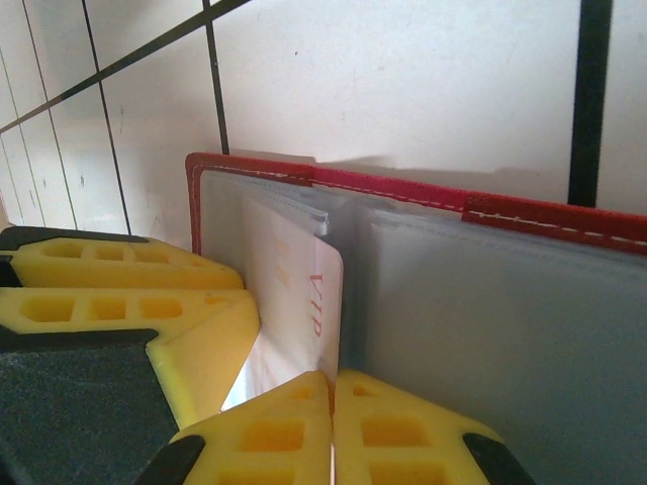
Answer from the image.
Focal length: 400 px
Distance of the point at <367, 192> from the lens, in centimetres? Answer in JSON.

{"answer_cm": 8.8}

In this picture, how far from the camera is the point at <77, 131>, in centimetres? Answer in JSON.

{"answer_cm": 22.7}

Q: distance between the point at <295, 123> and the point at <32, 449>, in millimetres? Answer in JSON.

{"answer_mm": 92}

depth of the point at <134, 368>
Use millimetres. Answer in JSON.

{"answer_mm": 84}

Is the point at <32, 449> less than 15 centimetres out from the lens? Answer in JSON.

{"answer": true}

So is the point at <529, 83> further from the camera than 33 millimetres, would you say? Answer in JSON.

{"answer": true}

